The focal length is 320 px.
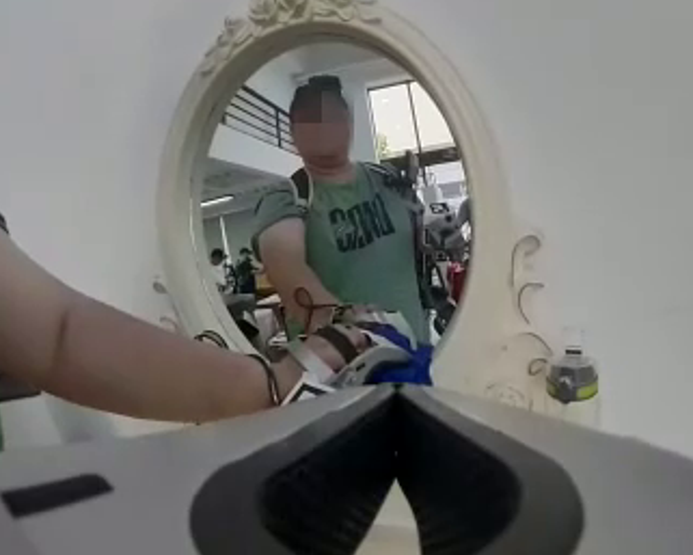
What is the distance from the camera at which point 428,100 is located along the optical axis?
37.3 centimetres

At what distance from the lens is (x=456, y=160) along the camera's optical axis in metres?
0.37

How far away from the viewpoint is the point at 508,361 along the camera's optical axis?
403 mm

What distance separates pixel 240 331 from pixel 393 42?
505mm

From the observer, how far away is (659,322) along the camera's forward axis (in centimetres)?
33.1

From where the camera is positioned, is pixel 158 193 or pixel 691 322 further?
pixel 158 193

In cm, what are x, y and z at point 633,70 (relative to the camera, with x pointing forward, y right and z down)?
(27.2, 37.0, -26.2)

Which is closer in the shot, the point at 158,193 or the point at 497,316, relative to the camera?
the point at 497,316

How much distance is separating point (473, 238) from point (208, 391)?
0.35 m

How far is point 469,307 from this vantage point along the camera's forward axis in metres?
0.40

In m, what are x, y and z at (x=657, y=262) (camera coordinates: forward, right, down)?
(0.318, 0.406, -0.006)

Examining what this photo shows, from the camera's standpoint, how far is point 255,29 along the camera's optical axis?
1.327ft

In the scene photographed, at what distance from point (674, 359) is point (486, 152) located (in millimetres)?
411

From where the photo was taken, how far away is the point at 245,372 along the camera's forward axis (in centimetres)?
38.0

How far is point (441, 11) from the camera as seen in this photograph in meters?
0.33

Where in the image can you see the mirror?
(327, 214)

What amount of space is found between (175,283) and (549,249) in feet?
1.86

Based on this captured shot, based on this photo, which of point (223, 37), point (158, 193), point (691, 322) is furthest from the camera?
point (158, 193)
